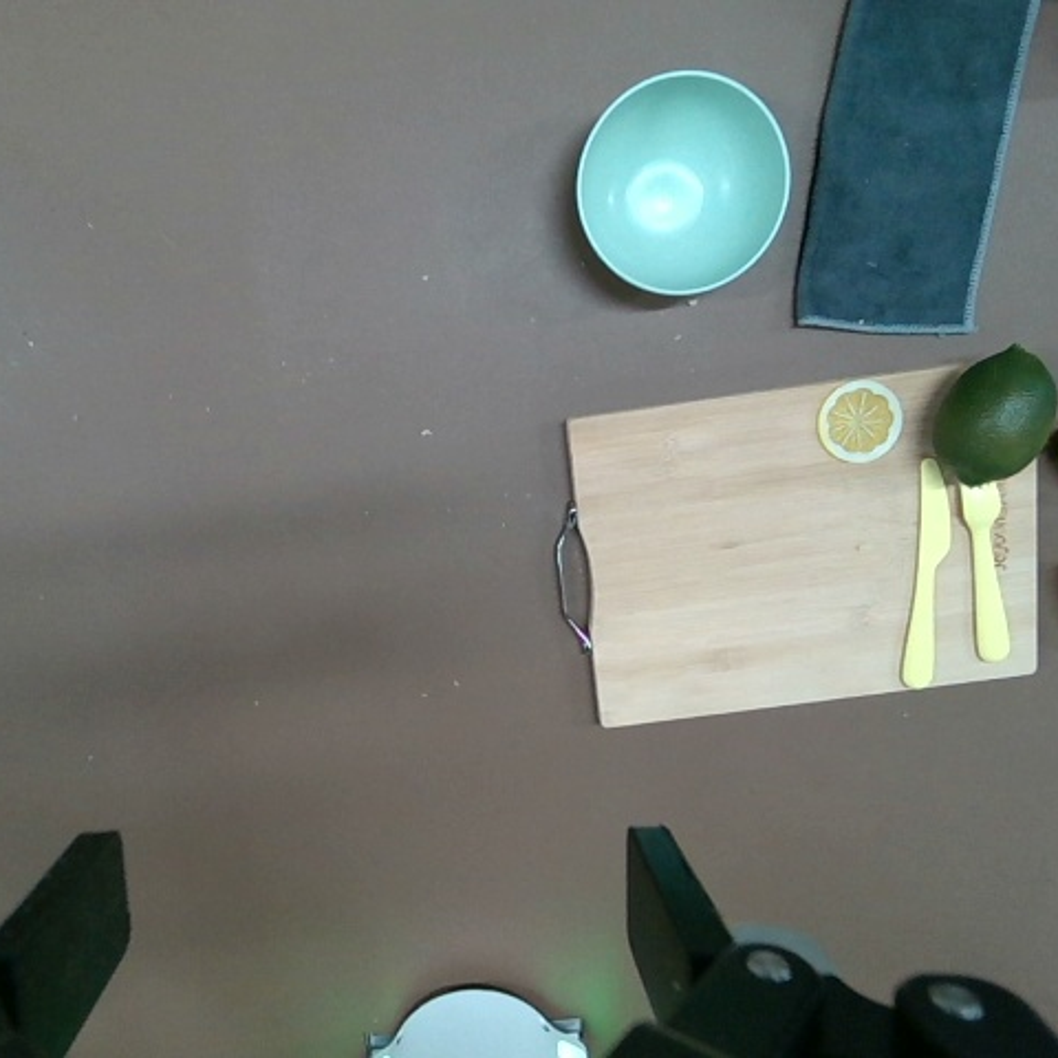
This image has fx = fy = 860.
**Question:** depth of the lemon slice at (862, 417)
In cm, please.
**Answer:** 60.0 cm

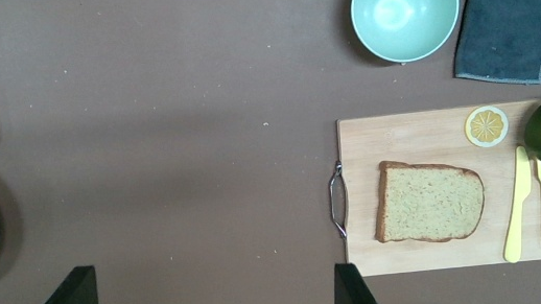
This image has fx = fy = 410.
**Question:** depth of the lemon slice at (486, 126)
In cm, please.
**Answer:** 56.2 cm

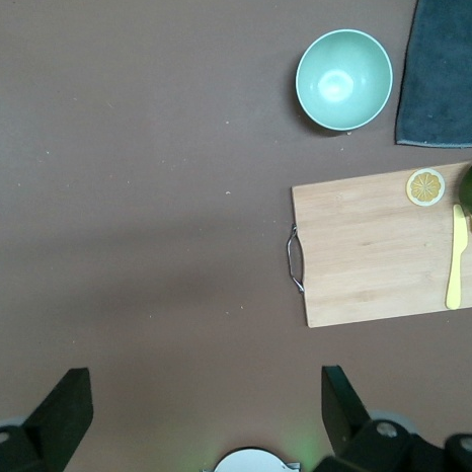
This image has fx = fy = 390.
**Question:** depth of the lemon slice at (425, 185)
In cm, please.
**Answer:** 60.5 cm

